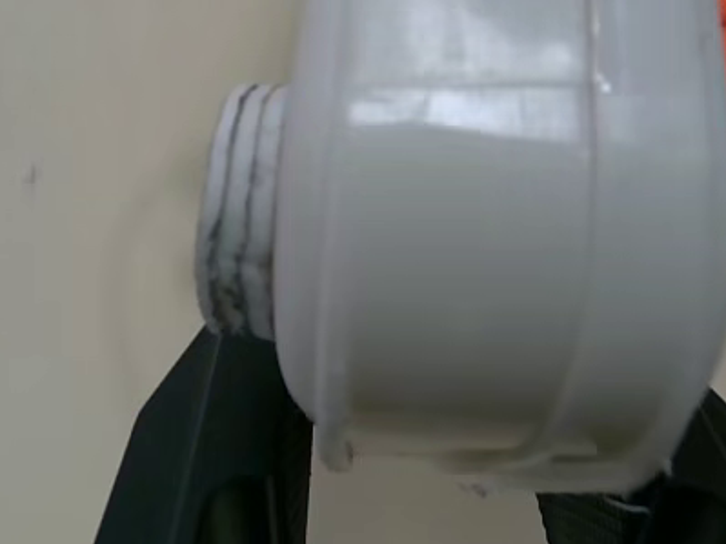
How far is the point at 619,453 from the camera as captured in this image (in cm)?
6.4

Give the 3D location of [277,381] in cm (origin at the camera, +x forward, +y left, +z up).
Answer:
(7.1, 0.8, -1.1)

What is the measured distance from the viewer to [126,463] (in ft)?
0.215

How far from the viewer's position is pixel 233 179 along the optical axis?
0.202ft

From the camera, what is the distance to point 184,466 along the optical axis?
0.064m

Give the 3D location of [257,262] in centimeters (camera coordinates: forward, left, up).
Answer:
(6.1, 0.9, 0.1)

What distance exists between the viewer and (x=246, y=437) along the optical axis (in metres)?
0.066

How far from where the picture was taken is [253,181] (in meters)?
0.061

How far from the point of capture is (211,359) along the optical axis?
0.073 metres

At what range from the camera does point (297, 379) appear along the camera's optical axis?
63mm

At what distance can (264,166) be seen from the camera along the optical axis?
6.2 cm
